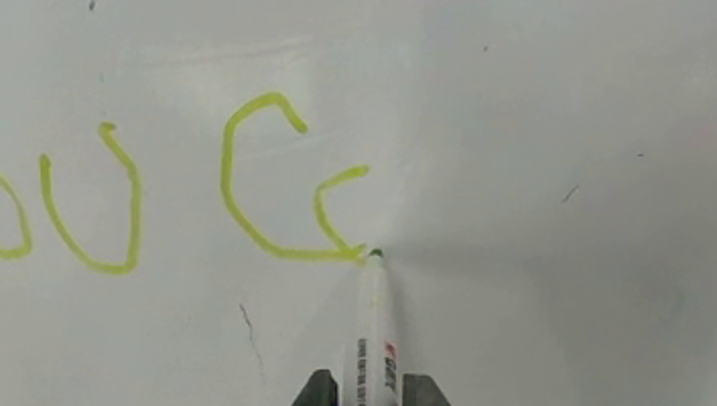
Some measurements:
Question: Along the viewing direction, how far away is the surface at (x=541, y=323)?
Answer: 20.7cm

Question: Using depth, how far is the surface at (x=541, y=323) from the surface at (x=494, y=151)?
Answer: 4.5cm

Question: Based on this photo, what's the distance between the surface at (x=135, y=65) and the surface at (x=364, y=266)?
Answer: 6.8cm

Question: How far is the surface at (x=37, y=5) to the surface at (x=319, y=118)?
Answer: 6.7cm

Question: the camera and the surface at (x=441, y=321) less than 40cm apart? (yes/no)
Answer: yes

